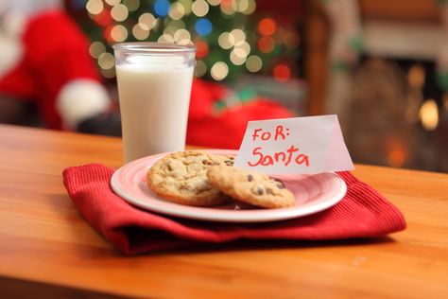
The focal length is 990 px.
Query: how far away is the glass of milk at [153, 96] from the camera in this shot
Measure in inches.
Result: Roughly 36.3 inches from the viewpoint.
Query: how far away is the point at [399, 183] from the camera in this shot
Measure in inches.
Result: Roughly 37.2 inches from the viewpoint.
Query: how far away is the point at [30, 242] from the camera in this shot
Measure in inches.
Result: Roughly 29.0 inches from the viewpoint.
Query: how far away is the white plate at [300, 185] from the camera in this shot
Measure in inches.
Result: Roughly 32.9 inches from the viewpoint.
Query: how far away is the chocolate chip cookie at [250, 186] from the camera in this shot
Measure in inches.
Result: Roughly 29.6 inches from the viewpoint.
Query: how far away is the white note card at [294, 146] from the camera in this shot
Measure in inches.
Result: Roughly 33.1 inches from the viewpoint.
